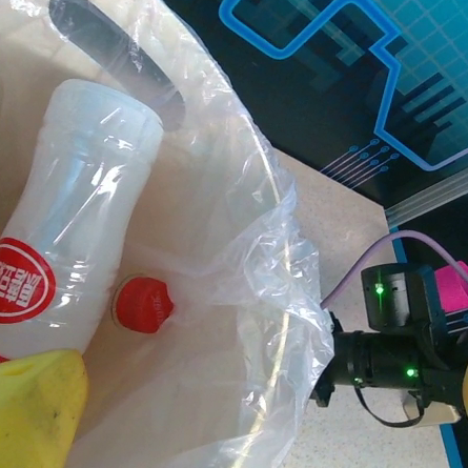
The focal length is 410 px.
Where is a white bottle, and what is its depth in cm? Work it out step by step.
Pixel: (63, 214)
Edge pixels: (12, 217), (120, 253)
Span in the image = √((120 - 12)² + (253 - 217)²) = 114 px
True span ≈ 5.1 cm
Distance = focal length × true span / span in the image = 410 × 5.1 / 114 = 18.3 cm
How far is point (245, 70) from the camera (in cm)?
63.3
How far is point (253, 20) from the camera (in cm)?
56.2
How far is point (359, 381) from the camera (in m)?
0.423
